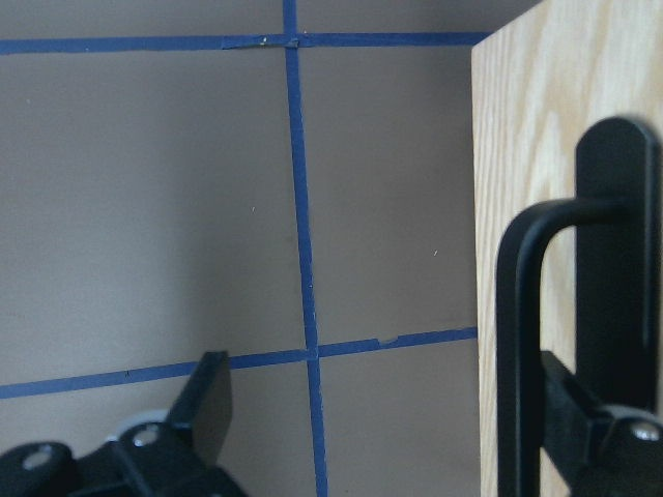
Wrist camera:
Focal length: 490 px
Question: How far is the spot seen at (x=517, y=351) from me, looking through this camera? Answer in cm.
Answer: roughly 13.5 cm

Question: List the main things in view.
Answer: Grey surface, blue tape lines, wooden board, black handle, gripper fingers

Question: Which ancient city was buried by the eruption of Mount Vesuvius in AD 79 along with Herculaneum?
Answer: Pompeii was buried along with Herculaneum in that eruption.

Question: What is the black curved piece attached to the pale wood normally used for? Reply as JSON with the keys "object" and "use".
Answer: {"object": "handle", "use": "gripping to pull or open something"}

Question: What's the as-the-crow-flies distance from the spot at (x=323, y=367) to the spot at (x=580, y=258)? Answer in cm.
Answer: roughly 25.1 cm

Question: What distance separates the spot at (x=370, y=92) from the camera? Answer in cm.
Answer: roughly 37.0 cm

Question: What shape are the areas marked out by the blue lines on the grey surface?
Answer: The blue lines mark out roughly rectangular areas.

